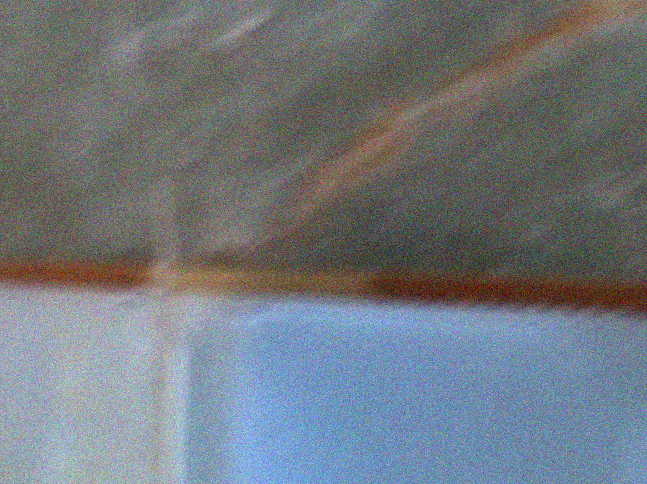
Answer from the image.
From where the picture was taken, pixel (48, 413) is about 0.153 m away.
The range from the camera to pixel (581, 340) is 0.093 m.
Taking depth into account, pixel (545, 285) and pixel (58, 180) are 0.100 m apart.
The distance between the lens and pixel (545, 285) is 0.108 m.
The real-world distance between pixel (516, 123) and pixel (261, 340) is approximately 0.040 m.
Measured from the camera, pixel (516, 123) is 0.113 m away.
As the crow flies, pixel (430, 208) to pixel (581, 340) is 0.031 m.
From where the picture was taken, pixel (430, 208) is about 0.119 m away.
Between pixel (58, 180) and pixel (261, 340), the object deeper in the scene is pixel (58, 180).
